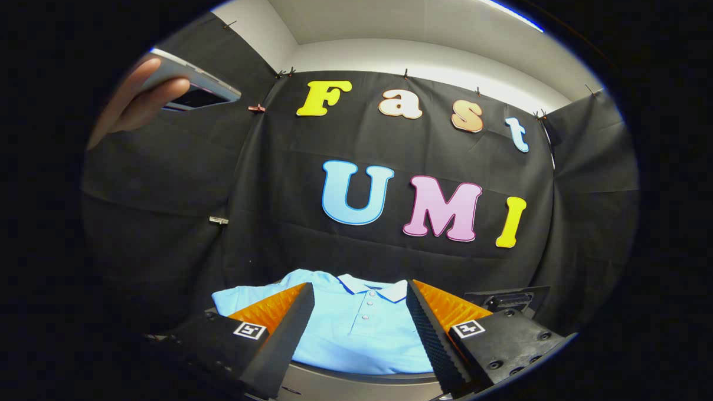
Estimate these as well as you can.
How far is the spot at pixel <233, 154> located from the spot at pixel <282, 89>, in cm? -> 54 cm
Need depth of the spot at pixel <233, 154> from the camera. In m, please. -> 0.83 m
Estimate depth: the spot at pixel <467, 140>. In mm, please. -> 814 mm
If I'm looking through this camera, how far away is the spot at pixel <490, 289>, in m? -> 0.70 m
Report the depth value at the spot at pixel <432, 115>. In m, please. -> 0.84 m
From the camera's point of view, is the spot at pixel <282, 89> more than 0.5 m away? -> Yes
